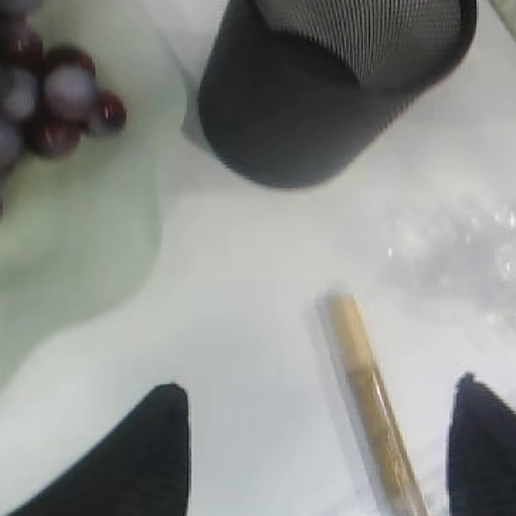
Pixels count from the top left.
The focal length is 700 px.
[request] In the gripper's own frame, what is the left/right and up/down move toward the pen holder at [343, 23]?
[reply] It's 0.5 inches to the right and 2.2 inches up in the gripper's frame.
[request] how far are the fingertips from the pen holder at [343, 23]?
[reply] 8.8 inches in a straight line.
